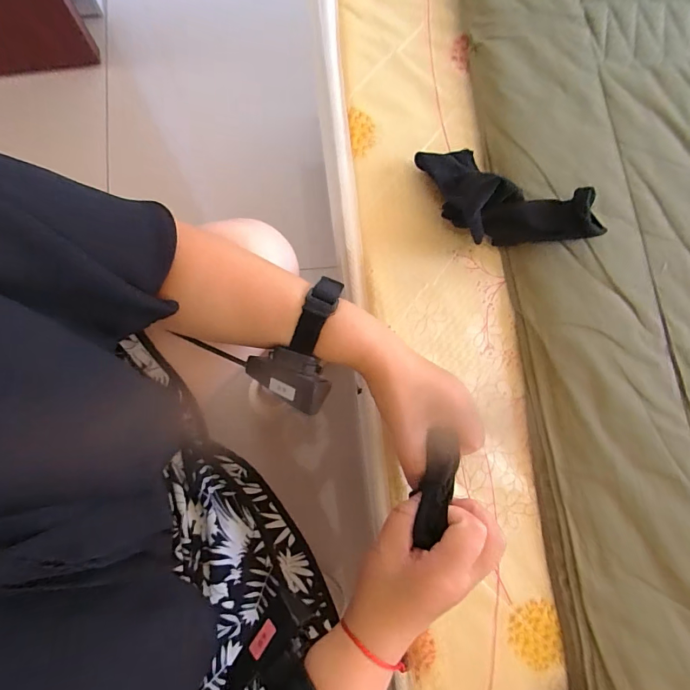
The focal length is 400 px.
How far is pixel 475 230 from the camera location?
0.43 metres

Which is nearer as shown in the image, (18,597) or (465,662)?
(18,597)

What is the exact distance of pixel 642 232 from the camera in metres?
0.46

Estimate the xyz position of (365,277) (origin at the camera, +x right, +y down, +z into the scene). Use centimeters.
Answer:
(2.3, -7.5, 45.0)

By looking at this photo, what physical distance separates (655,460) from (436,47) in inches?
21.77

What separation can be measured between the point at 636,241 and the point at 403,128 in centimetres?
30.2

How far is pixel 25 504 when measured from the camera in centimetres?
18.7

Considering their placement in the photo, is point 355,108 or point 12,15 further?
point 12,15

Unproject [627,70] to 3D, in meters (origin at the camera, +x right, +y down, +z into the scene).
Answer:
(0.354, -0.344, 0.504)

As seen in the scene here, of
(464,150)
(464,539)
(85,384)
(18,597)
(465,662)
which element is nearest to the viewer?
(18,597)

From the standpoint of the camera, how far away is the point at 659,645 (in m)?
0.39

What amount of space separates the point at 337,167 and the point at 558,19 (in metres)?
0.34

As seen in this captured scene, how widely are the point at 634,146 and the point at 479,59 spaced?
0.21 metres

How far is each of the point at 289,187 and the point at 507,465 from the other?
1011mm

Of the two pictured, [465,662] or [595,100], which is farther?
[595,100]

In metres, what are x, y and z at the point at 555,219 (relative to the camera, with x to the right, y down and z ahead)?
(0.219, -0.130, 0.418)

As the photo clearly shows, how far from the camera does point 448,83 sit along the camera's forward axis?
1.680 ft

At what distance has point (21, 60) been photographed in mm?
896

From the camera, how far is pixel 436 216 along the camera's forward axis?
46.5 cm

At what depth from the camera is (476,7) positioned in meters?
0.51

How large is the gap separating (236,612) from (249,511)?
0.10m

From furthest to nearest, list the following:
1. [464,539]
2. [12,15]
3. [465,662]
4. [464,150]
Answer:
1. [12,15]
2. [464,150]
3. [465,662]
4. [464,539]

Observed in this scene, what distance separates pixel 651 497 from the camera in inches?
15.61
